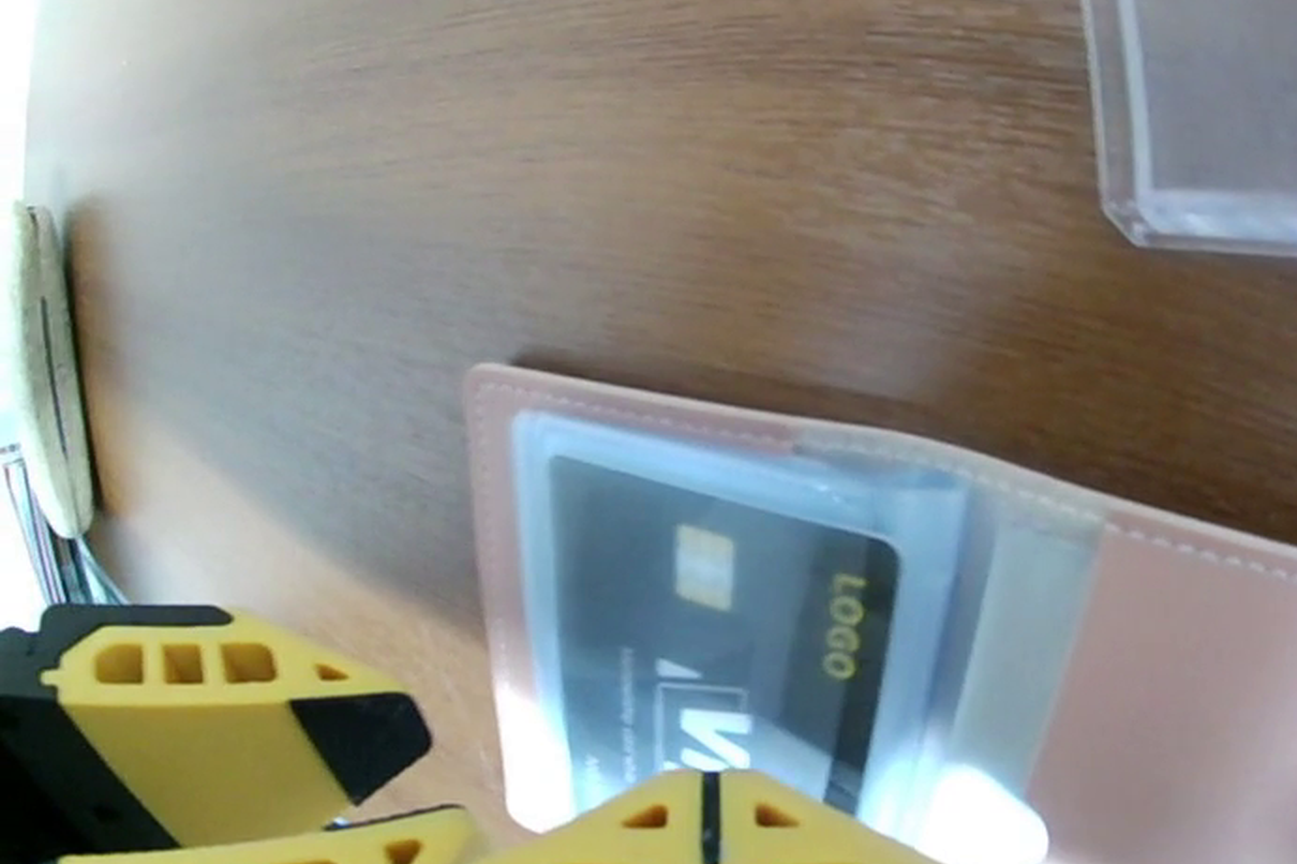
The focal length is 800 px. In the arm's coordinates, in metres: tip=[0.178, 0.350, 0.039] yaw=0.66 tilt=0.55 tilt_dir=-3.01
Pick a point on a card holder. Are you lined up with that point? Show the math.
Card holder: at (1230, 715)
Spot straight below the gripper: (817, 700)
Gap right in the picture ~ 0.059 m
Gap up in the picture ~ 0.007 m
Picture right, in the arm's axes = (cos(yaw), sin(yaw)) = (cos(0.66), sin(0.66)) = (0.790, 0.613)
Picture up, in the arm's axes = (-sin(yaw), cos(yaw)) = (-0.613, 0.790)
Move = gap right * picture right + gap up * picture up = 0.059 * (0.790, 0.613) + 0.007 * (-0.613, 0.790) = (0.042, 0.042) m
Goal = tip + move = (0.178, 0.350) + (0.042, 0.042) = (0.220, 0.392) m
Length of the move = sqrt(0.042**2 + 0.042**2) = 0.059 m
Lined up (within 0.02 m)? 0.059 >= 0.02, so no
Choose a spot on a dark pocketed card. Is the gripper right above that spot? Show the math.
Dark pocketed card: at (720, 625)
Spot straight below the gripper: (817, 700)
Gap right in the picture ~ -0.016 m
Gap up in the picture ~ 0.009 m
Picture right, in the arm's axes = (cos(yaw), sin(yaw)) = (cos(0.66), sin(0.66)) = (0.790, 0.613)
Picture up, in the arm's axes = (-sin(yaw), cos(yaw)) = (-0.613, 0.790)
Move = gap right * picture right + gap up * picture up = -0.016 * (0.790, 0.613) + 0.009 * (-0.613, 0.790) = (-0.018, -0.003) m
Goal = tip + move = (0.178, 0.350) + (-0.018, -0.003) = (0.160, 0.347) m
Length of the move = sqrt((-0.018)**2 + (-0.003)**2) = 0.018 m
Lined up (within 0.02 m)? 0.018 < 0.02, so yes
